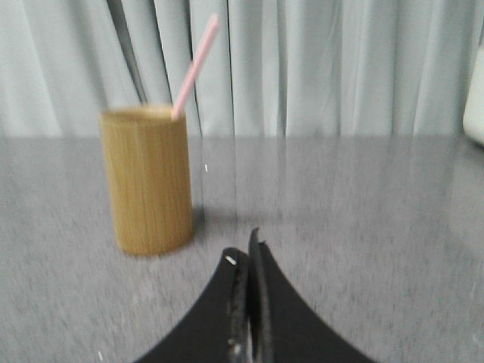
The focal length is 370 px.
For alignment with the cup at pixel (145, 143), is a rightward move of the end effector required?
no
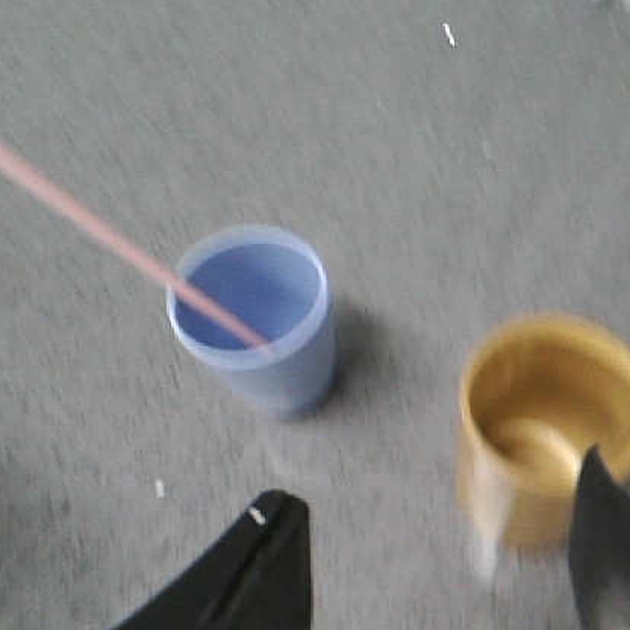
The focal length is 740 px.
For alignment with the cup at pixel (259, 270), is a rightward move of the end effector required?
no
